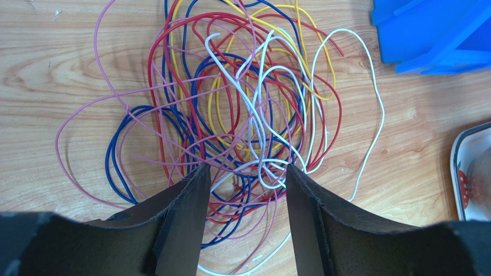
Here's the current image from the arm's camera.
If the hand sits mid-frame, which side of it, right or left, has more room to spare because of the blue plastic bin near (434, 31)? -> Left
Does the part of the blue plastic bin near (434, 31) fall inside the right half of the frame? -> Yes
